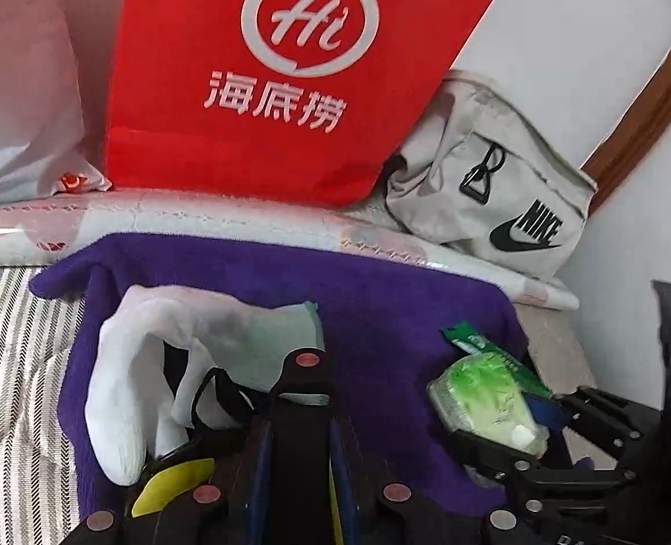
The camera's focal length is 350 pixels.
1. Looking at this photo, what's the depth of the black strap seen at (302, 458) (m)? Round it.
Its depth is about 0.10 m.
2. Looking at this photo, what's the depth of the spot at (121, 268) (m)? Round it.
Its depth is about 0.15 m.
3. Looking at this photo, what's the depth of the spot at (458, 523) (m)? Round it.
Its depth is about 0.06 m.
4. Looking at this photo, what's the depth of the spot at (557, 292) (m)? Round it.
Its depth is about 0.44 m.
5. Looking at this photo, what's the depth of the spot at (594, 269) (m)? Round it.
Its depth is about 0.55 m.
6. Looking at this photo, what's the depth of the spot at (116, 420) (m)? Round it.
Its depth is about 0.09 m.
